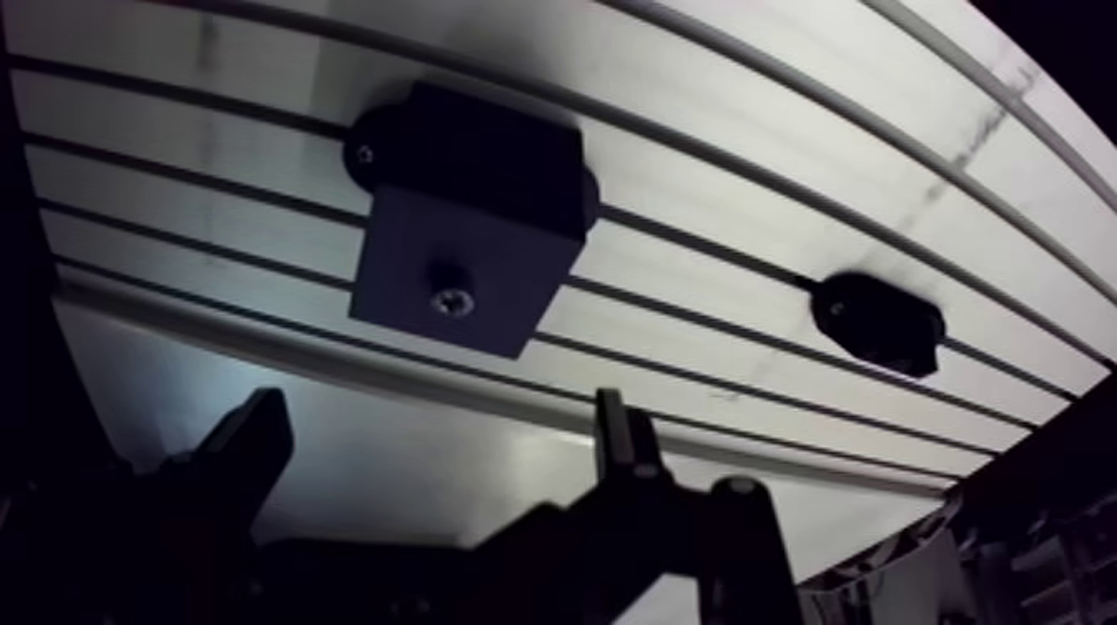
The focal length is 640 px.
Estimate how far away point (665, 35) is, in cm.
22.6
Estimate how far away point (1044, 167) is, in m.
0.252
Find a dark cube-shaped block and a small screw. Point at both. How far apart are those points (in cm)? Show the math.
Dark cube-shaped block: pixel (474, 231), depth ≈ 21.7 cm
Small screw: pixel (451, 300), depth ≈ 23.6 cm
Offset in the image plane ≈ 2.5 cm
Depth offset = 23.6 − 21.7 = 1.9 cm
Straight-line distance = √(offset in the image plane² + depth offset²) = √(2.5² + 1.9²) = 3.1 cm
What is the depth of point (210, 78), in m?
0.236
